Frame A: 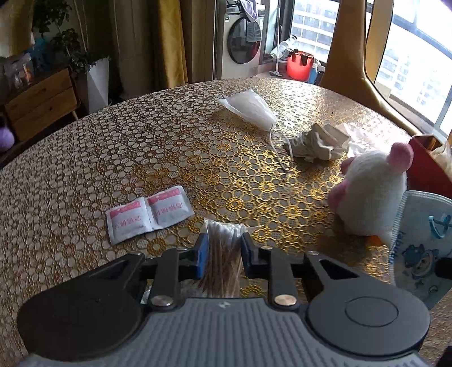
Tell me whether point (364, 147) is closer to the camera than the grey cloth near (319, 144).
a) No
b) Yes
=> a) No
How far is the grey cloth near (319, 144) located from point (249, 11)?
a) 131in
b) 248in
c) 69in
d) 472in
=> c) 69in
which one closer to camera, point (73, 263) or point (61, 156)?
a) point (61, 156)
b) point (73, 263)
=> b) point (73, 263)
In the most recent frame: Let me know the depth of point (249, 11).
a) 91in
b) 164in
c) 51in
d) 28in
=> c) 51in
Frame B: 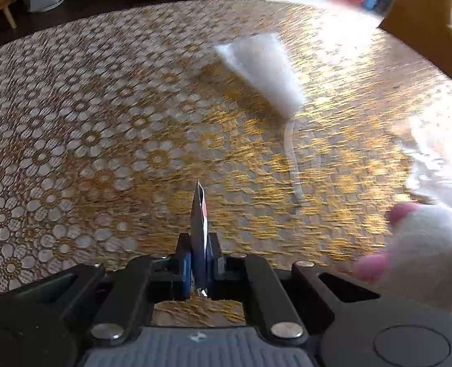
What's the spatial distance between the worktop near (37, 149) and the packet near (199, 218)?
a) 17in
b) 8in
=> b) 8in
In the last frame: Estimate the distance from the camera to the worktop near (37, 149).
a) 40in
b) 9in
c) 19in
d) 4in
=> b) 9in
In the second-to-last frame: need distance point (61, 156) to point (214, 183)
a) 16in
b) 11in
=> b) 11in
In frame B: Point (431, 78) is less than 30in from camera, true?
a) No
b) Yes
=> b) Yes
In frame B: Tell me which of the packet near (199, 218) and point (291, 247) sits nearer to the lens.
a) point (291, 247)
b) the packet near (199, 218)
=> b) the packet near (199, 218)
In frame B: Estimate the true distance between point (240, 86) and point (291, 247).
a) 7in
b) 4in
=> a) 7in
